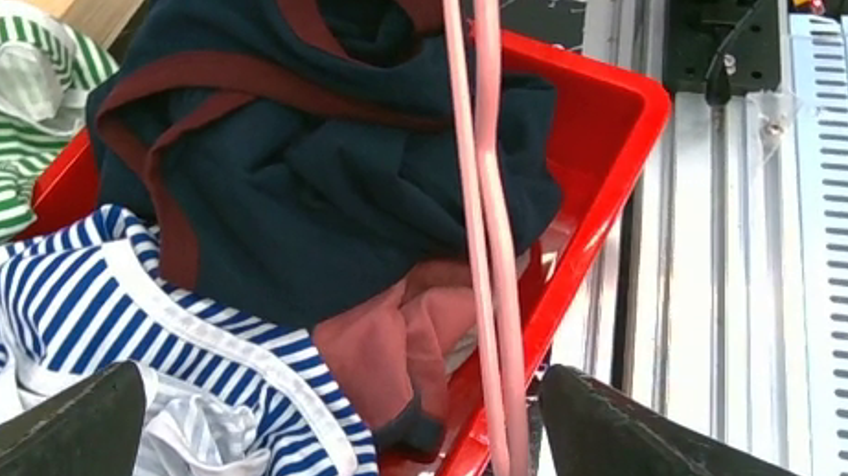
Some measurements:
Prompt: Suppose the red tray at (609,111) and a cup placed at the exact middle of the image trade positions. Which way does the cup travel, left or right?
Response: Right.

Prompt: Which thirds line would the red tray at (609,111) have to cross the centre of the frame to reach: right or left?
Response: Left.

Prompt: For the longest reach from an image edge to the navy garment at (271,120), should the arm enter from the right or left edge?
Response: Right.

